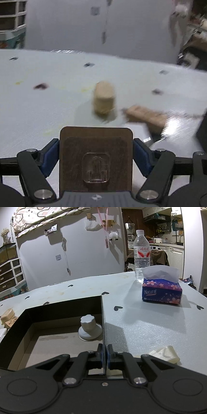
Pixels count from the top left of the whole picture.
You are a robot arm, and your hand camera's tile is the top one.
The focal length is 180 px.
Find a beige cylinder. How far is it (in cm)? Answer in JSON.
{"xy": [104, 99], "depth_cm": 31.8}
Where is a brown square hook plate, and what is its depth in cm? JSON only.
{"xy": [96, 157], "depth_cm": 11.0}
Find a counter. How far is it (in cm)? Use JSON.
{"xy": [1, 98], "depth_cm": 33.9}
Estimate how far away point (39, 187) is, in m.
0.065
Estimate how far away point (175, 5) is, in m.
1.004
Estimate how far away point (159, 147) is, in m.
0.240
